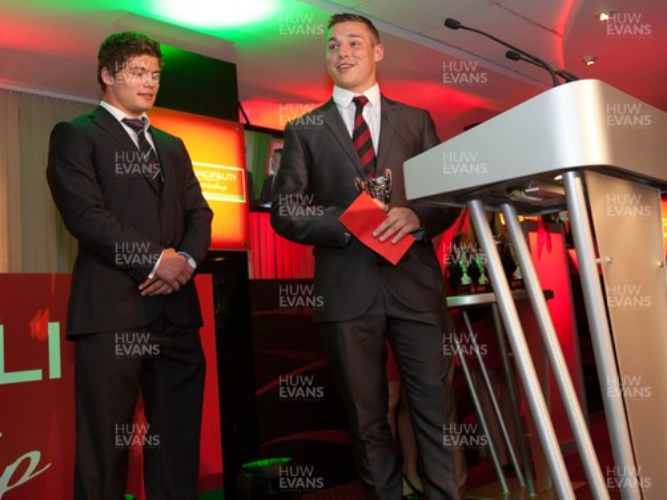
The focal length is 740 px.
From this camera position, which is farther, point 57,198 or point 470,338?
point 470,338

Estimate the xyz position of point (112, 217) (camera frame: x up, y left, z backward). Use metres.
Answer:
(0.08, 0.57, -1.89)

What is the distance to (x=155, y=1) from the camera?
12.6ft

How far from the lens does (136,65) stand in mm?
2130

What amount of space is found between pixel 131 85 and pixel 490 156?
1316 mm

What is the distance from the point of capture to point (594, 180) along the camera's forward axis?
1.09 metres

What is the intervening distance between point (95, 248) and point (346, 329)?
69 cm

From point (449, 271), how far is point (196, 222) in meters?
1.58

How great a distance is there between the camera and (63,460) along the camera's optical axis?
2205mm

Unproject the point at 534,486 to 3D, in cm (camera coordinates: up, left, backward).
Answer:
(-96, -82, -303)

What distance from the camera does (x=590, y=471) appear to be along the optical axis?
115 centimetres

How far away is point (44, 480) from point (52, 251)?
12.5ft

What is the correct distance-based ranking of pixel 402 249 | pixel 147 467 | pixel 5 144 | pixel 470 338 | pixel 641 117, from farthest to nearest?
pixel 5 144 → pixel 470 338 → pixel 147 467 → pixel 402 249 → pixel 641 117

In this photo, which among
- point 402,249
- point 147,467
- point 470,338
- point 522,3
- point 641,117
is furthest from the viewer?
point 522,3

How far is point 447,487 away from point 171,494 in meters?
0.76

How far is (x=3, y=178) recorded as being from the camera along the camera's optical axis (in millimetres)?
5503

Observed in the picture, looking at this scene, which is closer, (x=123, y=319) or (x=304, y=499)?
(x=123, y=319)

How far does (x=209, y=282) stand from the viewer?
8.52ft

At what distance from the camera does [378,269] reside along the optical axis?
173 centimetres

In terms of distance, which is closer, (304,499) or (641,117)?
(641,117)

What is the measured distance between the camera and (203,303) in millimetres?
2548

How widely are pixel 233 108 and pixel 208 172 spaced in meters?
0.45

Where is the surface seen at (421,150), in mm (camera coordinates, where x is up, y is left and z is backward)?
(255, -225, -1906)
